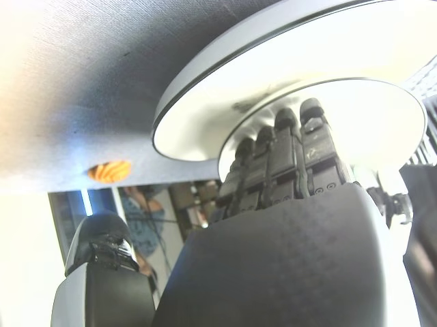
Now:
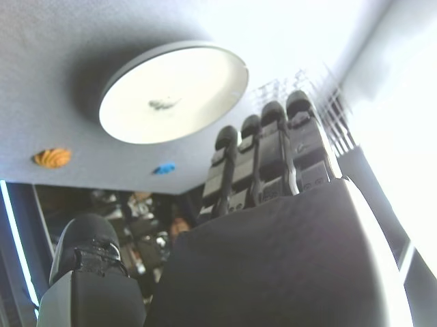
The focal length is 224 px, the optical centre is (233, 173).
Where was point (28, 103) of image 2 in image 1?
[52, 127]
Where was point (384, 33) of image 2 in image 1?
out of view
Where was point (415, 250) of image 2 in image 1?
out of view
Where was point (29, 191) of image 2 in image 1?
hidden
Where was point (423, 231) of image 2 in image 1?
out of view
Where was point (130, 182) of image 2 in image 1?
[199, 175]
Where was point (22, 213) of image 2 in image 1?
[98, 196]
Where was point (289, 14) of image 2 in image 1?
out of view
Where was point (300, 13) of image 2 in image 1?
out of view
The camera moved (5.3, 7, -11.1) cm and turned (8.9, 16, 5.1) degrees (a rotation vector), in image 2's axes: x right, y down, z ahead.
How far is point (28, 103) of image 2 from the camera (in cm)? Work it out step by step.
In image 1: (52, 127)
Lens distortion: small
Corrected for the turn = (52, 127) rotated by (-8.9, -16, -5.1) degrees = (-84, 178)
Disparity in x = -84 − 28 = -112 px
Pixels from centre = -84 − 233 = -317 px
Depth = (focal length × move right − pixels from centre × move ahead) ÷ disparity = (224 × 5.3 − (-317) × (-11.1)) ÷ (-112) = (1187.2 − 3518.7) ÷ (-112) = -2331.5 ÷ (-112) = 20.8 cm
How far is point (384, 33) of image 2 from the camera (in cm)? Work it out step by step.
In image 1: out of view, so can't triangulate
Depth by eye ≈ 40.1 cm
